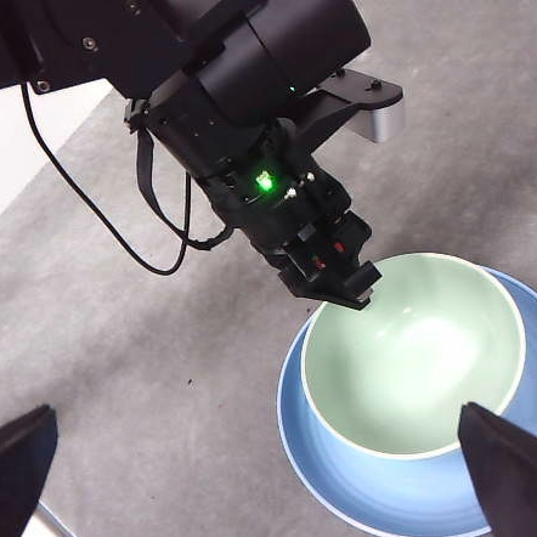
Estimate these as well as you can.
Decreasing the gripper's distance from the blue plate at x=411, y=501 requires a lateral move to the right.
In the image, the sideways direction toward the green bowl at x=391, y=369 for the gripper is right.
the on-screen vertical direction for getting the blue plate at x=411, y=501 to the green bowl at x=391, y=369 is up
